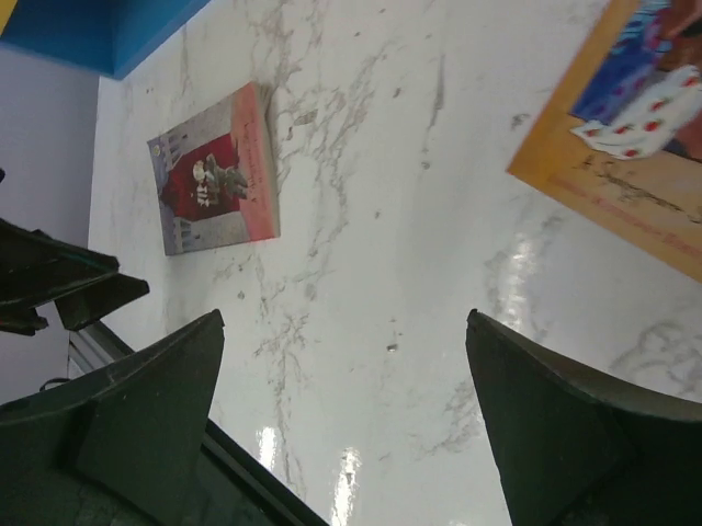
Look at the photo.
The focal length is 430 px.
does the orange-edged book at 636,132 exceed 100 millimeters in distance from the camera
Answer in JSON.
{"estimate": true}
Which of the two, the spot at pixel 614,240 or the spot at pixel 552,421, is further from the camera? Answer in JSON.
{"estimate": "spot at pixel 614,240"}
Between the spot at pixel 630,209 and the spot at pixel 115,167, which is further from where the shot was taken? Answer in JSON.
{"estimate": "spot at pixel 115,167"}
